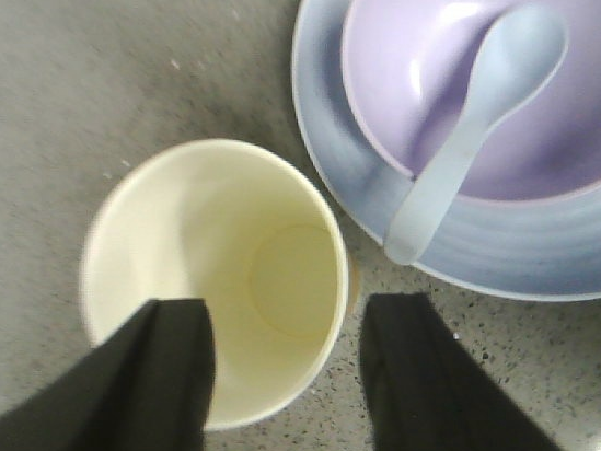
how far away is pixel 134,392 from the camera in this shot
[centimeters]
Around 8.0 cm.
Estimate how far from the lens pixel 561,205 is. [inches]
Around 10.5 in.
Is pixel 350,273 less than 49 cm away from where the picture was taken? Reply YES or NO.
YES.
